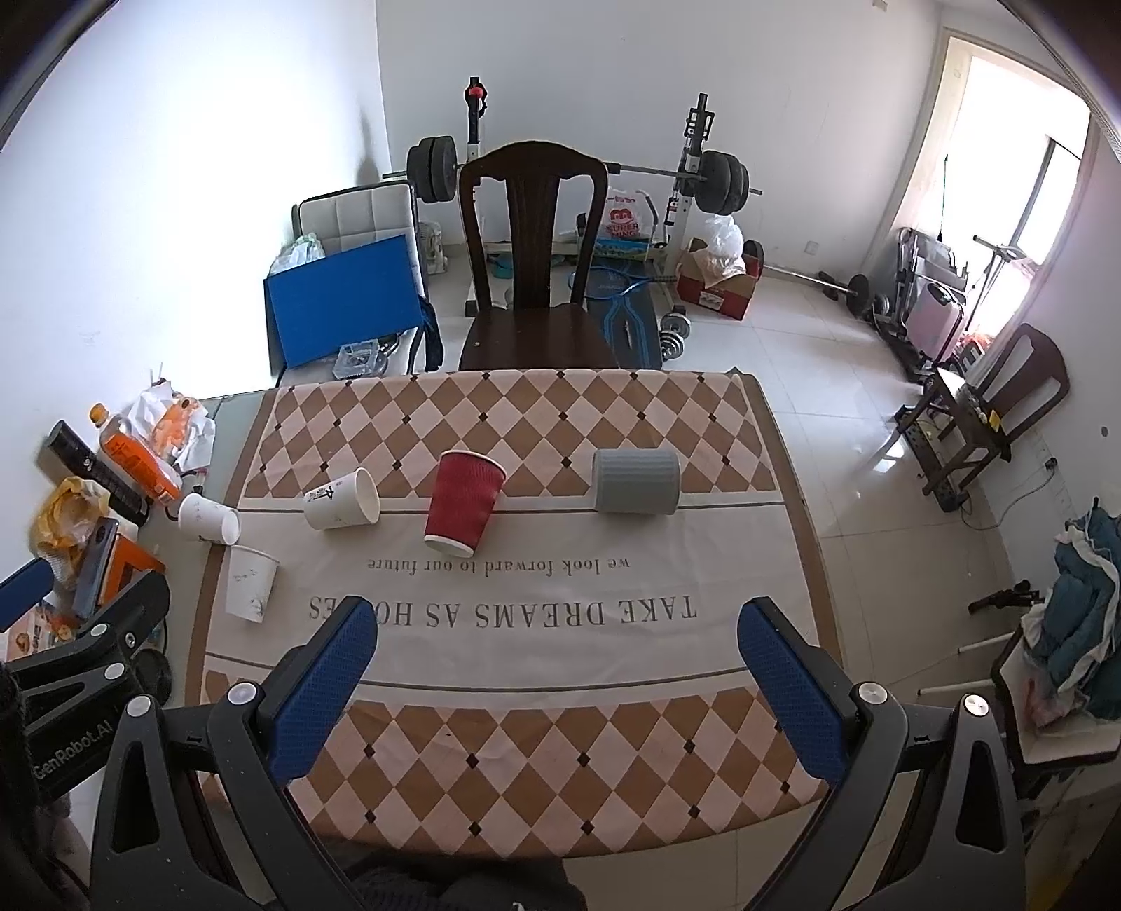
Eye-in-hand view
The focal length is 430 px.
Input: Does the red ribbed paper cup at [469, 478] come in narrower than 10 centimetres?
(A) Yes (B) No
Output: A
Input: With respect to the plain white cup at [251, 567], is the red ribbed paper cup at [469, 478] on the right or the left as seen in the photo?
(A) left (B) right
Output: B
Input: I need the grey ribbed cup at [628, 478] at the plain white cup at [251, 567]. Do I move it left or right in the picture?
(A) right (B) left
Output: B
Input: In terms of the image's left and right, which way does the white paper cup at [348, 501] go to reach the grey ribbed cup at [628, 478]?
(A) left (B) right
Output: B
Input: In this gripper camera view, is the grey ribbed cup at [628, 478] too wide to fit between fingers that open to 6 centimetres?
(A) Yes (B) No
Output: A
